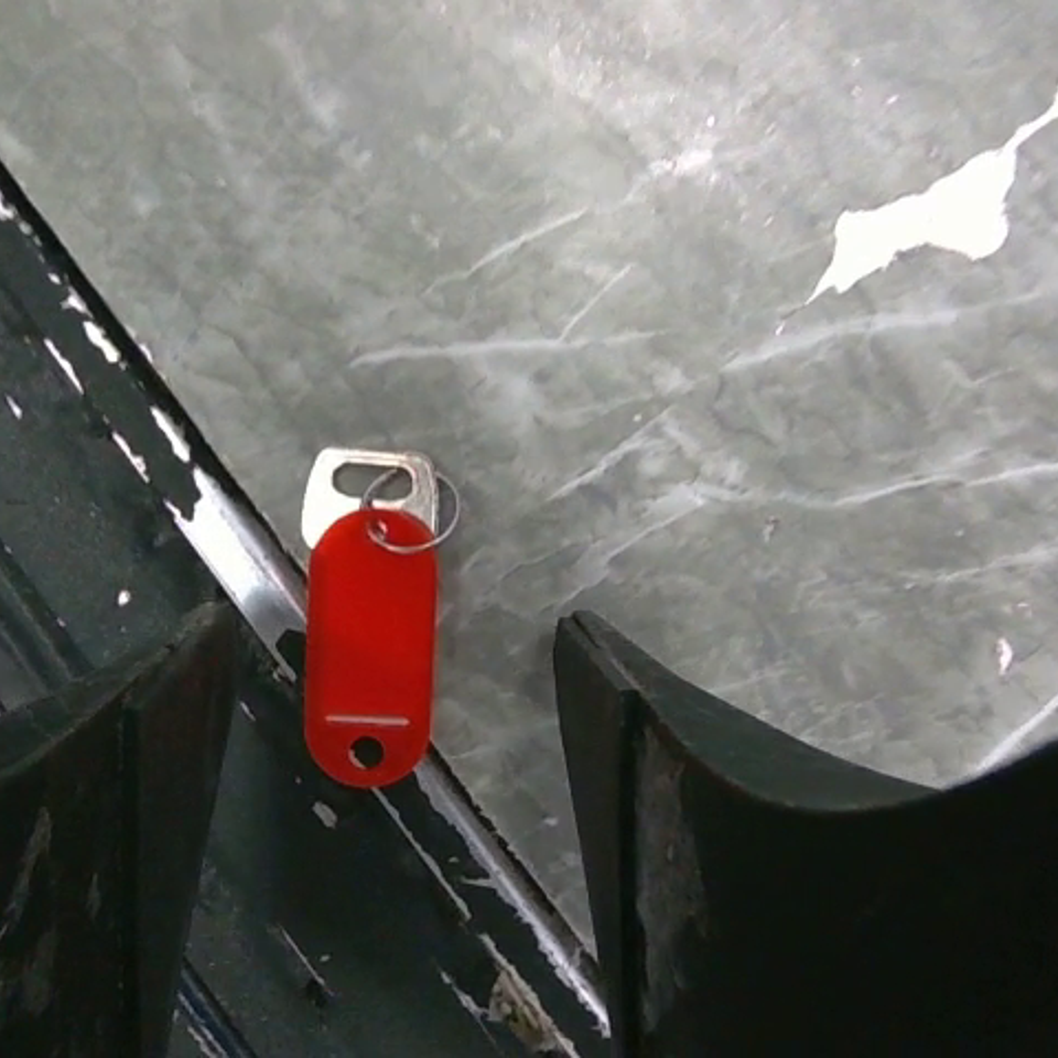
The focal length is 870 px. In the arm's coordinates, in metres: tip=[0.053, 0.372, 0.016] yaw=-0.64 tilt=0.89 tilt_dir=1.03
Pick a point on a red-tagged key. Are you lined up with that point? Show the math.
Red-tagged key: at (369, 629)
Spot straight below the gripper: (410, 620)
Gap right in the picture ~ -0.007 m
Gap up in the picture ~ -0.002 m
Picture right, in the arm's axes = (cos(yaw), sin(yaw)) = (cos(-0.64), sin(-0.64)) = (0.802, -0.597)
Picture up, in the arm's axes = (-sin(yaw), cos(yaw)) = (0.597, 0.802)
Move = gap right * picture right + gap up * picture up = -0.007 * (0.802, -0.597) + (-0.002) * (0.597, 0.802) = (-0.007, 0.003) m
Goal = tip + move = (0.053, 0.372) + (-0.007, 0.003) = (0.046, 0.375) m
Distance to move = sqrt((-0.007)**2 + 0.003**2) = 0.008 m
Lined up (within 0.02 m)? 0.008 < 0.02, so yes
